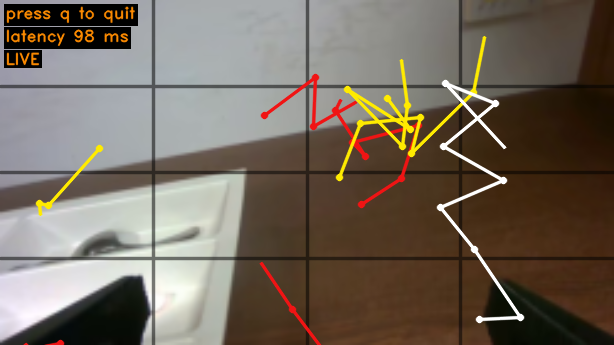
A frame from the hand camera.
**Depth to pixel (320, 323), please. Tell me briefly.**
The picture puts pixel (320, 323) at a depth of 11.3 inches.

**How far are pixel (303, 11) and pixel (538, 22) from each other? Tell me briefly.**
distance from pixel (303, 11) to pixel (538, 22) is roughly 15.0 inches

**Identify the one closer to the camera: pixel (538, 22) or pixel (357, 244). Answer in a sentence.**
Out of pixel (538, 22) and pixel (357, 244), closest to the camera is pixel (357, 244).

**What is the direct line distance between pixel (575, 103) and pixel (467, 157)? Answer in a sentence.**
Measured in 3D, the distance from pixel (575, 103) to pixel (467, 157) is 10.0 inches.

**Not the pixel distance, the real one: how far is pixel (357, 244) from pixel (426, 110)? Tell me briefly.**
Pixel (357, 244) and pixel (426, 110) sit about 14.0 inches from each other.

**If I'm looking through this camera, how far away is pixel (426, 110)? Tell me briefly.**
The distance from the camera to pixel (426, 110) is 24.5 inches.

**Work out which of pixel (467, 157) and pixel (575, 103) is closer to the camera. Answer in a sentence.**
Looking at pixel (467, 157) and pixel (575, 103), what sits nearer the lens is pixel (467, 157).

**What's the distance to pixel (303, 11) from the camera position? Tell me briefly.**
The range from the camera to pixel (303, 11) is 20.4 inches.

